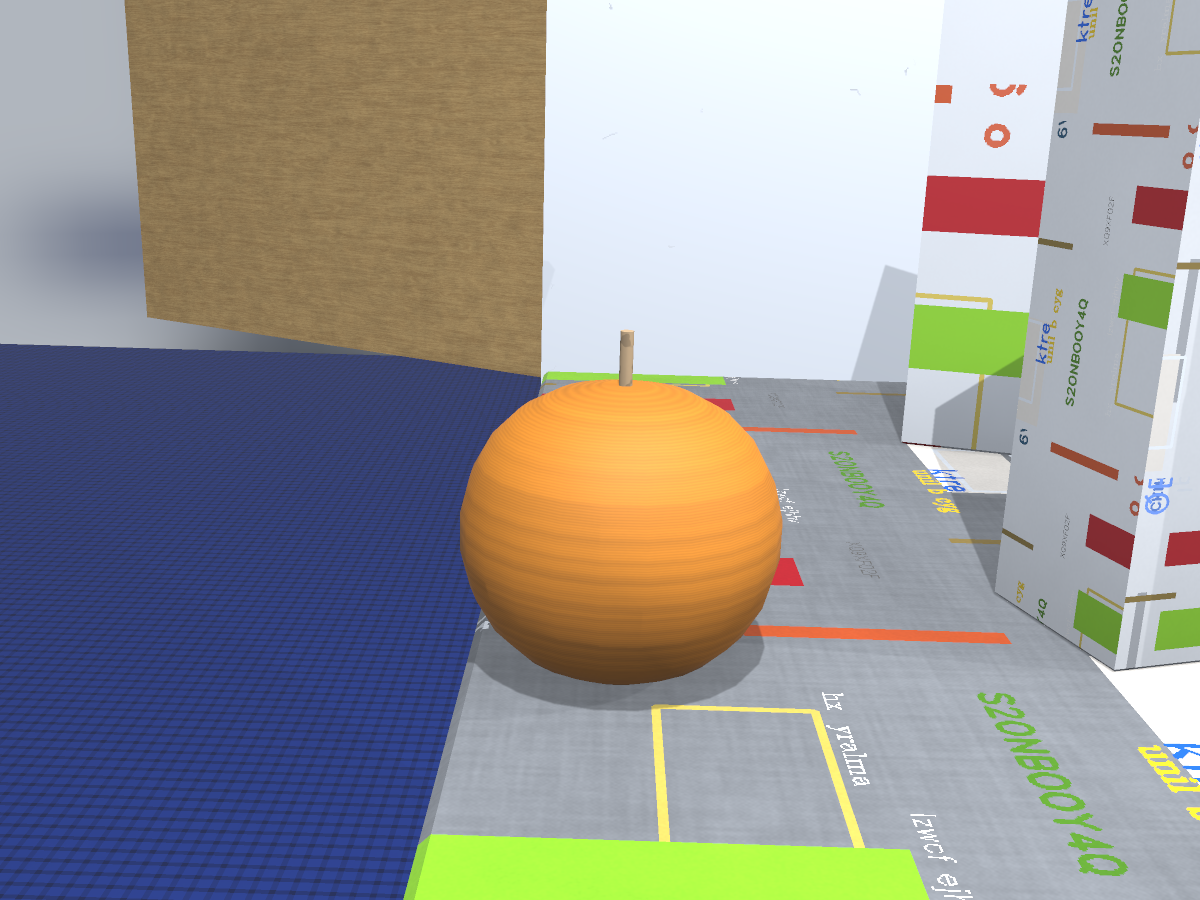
Operator: Can you estimate how far the spot at pixel (535, 267) is from the spot at pixel (1097, 164)? [cm] Answer in JSON.
Robot: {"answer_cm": 415.5}
Operator: Give the depth of the spot at pixel (425, 281) relative to the camera. [cm] Answer in JSON.
Robot: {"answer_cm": 459.4}
Operator: camera to the spot at pixel (575, 326) distance pls
[cm] Answer in JSON.
Robot: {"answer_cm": 66.2}
Operator: How far back from the lens is the spot at pixel (1097, 164)? [cm] Answer in JSON.
Robot: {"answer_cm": 24.1}
